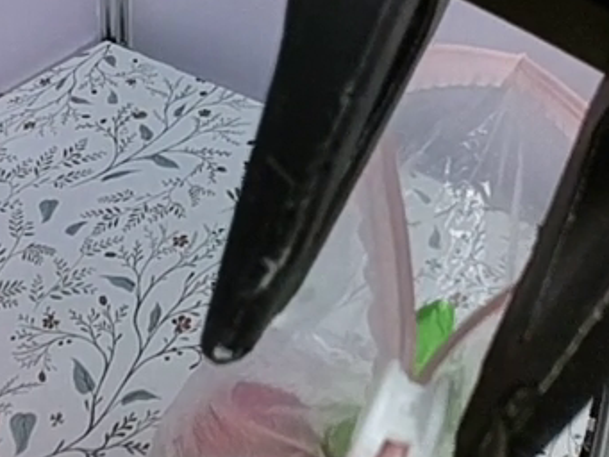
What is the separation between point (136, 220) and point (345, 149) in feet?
1.667

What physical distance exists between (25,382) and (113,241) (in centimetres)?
15.6

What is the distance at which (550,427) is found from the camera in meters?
0.061

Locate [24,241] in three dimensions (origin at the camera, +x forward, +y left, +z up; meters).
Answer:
(0.506, 0.250, -0.015)

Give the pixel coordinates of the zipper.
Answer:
(384, 277)

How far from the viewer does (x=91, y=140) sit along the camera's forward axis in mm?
618

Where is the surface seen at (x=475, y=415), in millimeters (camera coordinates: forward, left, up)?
(65, -19, -21)

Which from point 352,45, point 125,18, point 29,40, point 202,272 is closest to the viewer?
point 352,45

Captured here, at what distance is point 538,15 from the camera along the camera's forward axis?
9.6 cm

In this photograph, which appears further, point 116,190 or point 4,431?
point 116,190

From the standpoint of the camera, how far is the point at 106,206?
55.0 cm

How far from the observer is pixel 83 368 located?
16.81 inches

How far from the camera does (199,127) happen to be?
0.654 metres

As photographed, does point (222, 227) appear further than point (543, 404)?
Yes

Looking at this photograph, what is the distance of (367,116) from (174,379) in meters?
0.404

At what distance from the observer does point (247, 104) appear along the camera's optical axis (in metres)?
0.698

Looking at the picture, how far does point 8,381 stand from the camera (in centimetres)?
40.7

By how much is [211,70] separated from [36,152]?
0.278 meters
